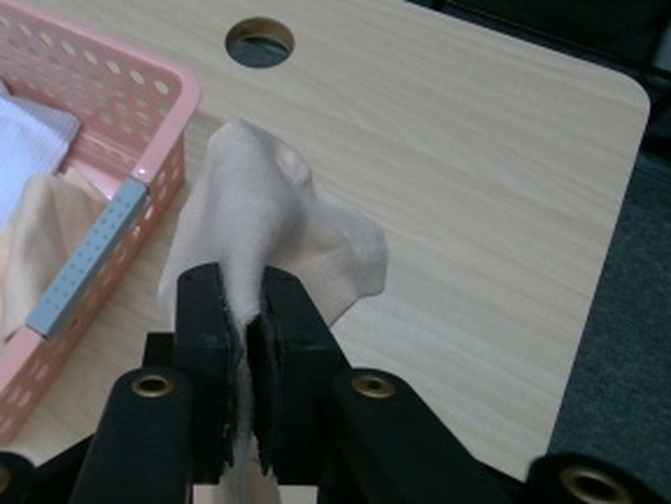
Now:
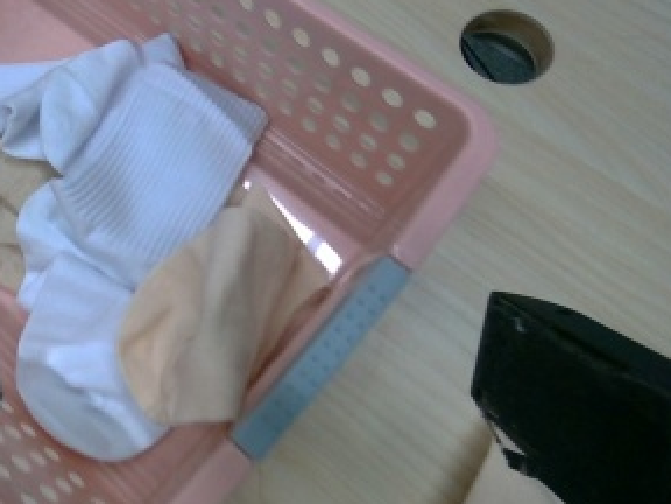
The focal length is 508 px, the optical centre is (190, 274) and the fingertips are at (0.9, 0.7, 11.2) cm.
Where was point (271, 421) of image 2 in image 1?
[51, 301]
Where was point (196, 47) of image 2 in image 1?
[14, 77]
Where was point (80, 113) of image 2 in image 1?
out of view
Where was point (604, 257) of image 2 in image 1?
[351, 178]
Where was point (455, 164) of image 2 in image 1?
[174, 108]
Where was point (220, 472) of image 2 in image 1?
[16, 348]
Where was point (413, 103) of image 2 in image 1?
[150, 78]
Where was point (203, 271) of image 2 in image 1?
[15, 227]
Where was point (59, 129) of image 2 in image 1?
out of view
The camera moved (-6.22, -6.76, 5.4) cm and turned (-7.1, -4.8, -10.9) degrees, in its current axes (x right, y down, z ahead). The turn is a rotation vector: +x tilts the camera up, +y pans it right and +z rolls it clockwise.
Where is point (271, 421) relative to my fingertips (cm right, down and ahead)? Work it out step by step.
Match in image 1: (51, 301)
Lens distortion: small
With the camera's turn undone = (51, 301) rotated by (7.1, 4.8, 10.9) degrees = (99, 216)
Disparity in y = 216 - 421 = -205 px
Pixels from centre = 216 - 274 = -58 px
Depth = (focal length * move down - pixels from centre * move ahead) / disparity = (508 * (-6.76) - (-58) * 5.4) / (-205) = (-3434.08 - (-313.2)) / (-205) = -3120.88 / (-205) = 15.2 cm
Right of the camera = (x - centre x) * depth / focal length = (271 - 190) * 15.2 / 508 = 2.4 cm
Down from the camera = (y - centre y) * depth / focal length = (421 - 274) * 15.2 / 508 = 4.4 cm
Offset = (right, down, depth) - fingertips = (2.4, 4.4, 15.2) - (0.9, 0.7, 11.2) = (1.5, 3.7, 4.0) cm
Is that point where the fingertips would close? no
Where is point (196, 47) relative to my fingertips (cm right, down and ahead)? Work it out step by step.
Match in image 1: (14, 77)
Lens distortion: small
With the camera's turn undone = (14, 77) rotated by (7.1, 4.8, 10.9) degrees = (99, -21)
Disparity in x = 99 - 196 = -97 px
Pixels from centre = 99 - 190 = -91 px
Depth = (focal length * move right - pixels from centre * move ahead) / disparity = (508 * (-6.22) - (-91) * 5.4) / (-97) = (-3159.76 - (-491.4)) / (-97) = -2668.36 / (-97) = 27.5 cm
Right of the camera = (x - centre x) * depth / focal length = (196 - 190) * 27.5 / 508 = 0.3 cm
Down from the camera = (y - centre y) * depth / focal length = (47 - 274) * 27.5 / 508 = -12.3 cm
Offset = (right, down, depth) - fingertips = (0.3, -12.3, 27.5) - (0.9, 0.7, 11.2) = (-0.6, -13.0, 16.3) cm
Is that point where the fingertips would close? no
